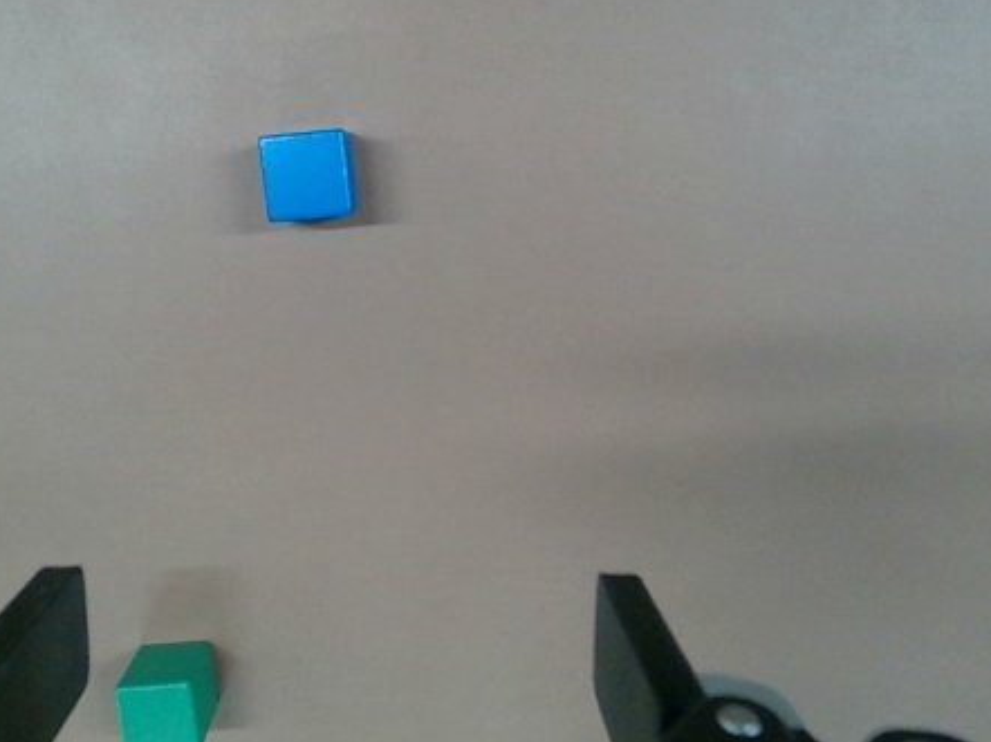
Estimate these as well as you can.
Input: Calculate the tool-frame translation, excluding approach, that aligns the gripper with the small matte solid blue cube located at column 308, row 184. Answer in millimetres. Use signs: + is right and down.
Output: [-43, -74]
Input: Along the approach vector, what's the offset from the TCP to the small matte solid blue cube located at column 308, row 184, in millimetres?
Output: 349
